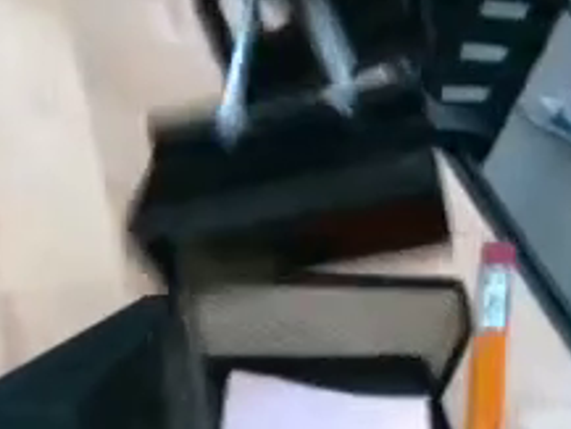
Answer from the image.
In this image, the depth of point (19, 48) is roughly 44.3 centimetres.
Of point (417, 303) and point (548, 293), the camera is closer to point (417, 303).
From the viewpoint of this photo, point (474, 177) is 45.8 centimetres away.
